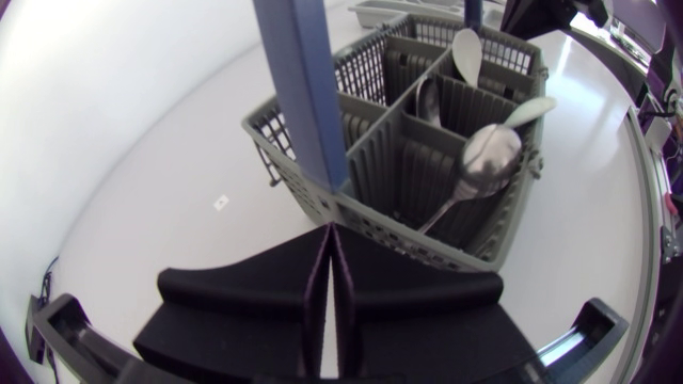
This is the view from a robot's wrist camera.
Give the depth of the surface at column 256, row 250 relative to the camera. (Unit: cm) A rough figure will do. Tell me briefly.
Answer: I'd say 21 centimetres.
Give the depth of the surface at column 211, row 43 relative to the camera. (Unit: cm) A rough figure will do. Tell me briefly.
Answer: I'd say 48 centimetres.
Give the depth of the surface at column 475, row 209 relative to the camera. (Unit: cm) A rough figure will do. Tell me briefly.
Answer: I'd say 13 centimetres.
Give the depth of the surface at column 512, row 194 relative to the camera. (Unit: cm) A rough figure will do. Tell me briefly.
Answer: I'd say 8 centimetres.
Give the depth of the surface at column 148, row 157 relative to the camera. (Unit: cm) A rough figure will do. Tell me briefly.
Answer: I'd say 37 centimetres.
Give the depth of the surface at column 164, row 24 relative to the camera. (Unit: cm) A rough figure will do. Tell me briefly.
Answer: I'd say 37 centimetres.
